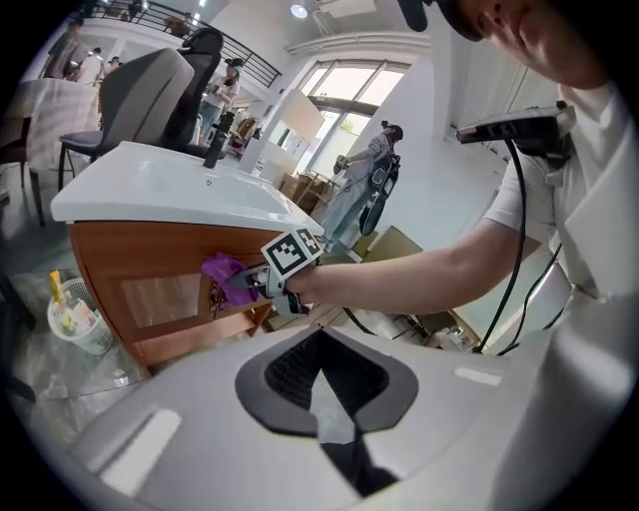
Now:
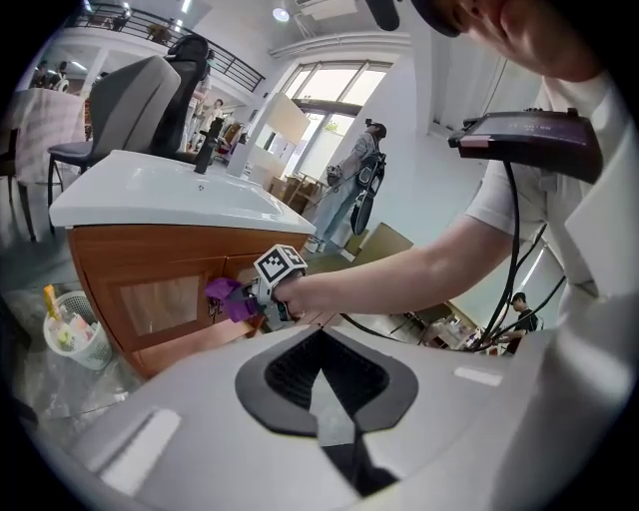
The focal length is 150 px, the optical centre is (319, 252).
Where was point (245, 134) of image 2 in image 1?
[259, 129]
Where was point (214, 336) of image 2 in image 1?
[214, 331]
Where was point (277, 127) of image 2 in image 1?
[291, 123]
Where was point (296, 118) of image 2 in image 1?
[311, 115]
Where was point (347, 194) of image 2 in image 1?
[359, 194]
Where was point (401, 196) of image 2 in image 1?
[414, 200]
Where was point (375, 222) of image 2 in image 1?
[386, 224]
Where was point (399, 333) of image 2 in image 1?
[402, 340]
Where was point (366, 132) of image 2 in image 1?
[382, 133]
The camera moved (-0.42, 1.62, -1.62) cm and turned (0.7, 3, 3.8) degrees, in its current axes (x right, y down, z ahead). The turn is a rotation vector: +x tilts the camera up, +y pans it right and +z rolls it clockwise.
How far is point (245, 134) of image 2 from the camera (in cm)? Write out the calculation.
Same point in image 1: (259, 129)
Lens distortion: too large to triangulate
Estimated depth ≈ 369.9 cm
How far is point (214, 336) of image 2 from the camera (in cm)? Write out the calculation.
Same point in image 1: (214, 331)
Lens distortion: too large to triangulate
Estimated depth ≈ 60.5 cm
